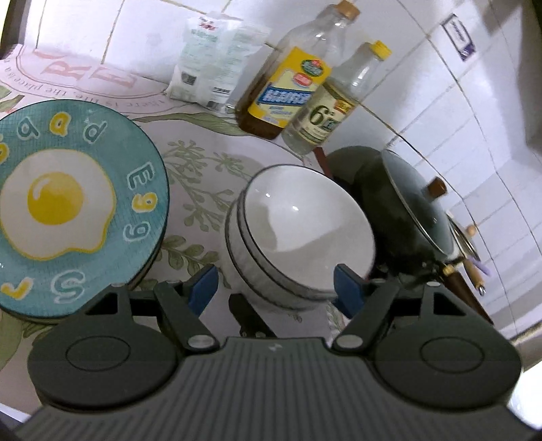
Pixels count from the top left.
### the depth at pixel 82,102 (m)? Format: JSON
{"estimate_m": 0.183}

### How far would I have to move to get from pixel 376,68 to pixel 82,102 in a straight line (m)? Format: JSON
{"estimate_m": 0.428}

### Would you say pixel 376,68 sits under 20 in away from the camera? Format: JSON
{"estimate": true}

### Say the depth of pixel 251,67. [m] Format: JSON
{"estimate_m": 0.362}

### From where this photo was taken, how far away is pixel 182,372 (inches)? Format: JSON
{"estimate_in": 1.9}

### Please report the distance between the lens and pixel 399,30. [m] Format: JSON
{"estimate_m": 0.321}

